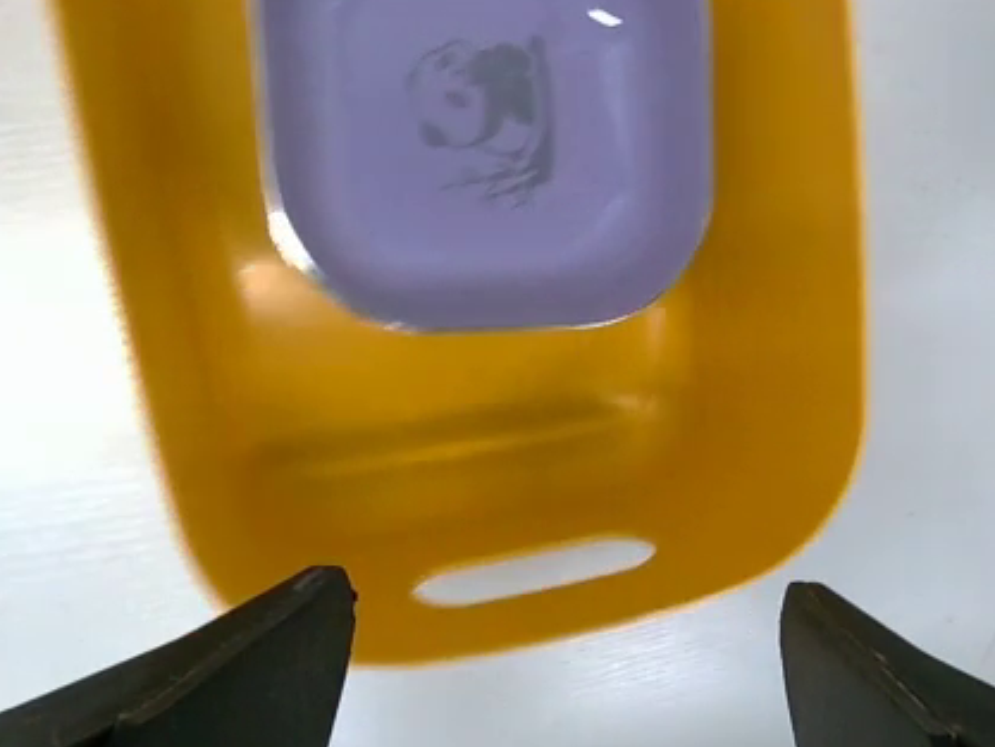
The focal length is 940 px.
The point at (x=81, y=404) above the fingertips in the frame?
Yes.
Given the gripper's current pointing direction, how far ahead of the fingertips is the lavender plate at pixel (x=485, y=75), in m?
Approx. 0.234 m.
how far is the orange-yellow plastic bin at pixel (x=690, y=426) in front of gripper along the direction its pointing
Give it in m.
Approx. 0.183 m.
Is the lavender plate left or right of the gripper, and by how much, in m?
Left by 0.035 m.
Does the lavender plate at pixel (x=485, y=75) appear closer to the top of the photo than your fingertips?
Yes.
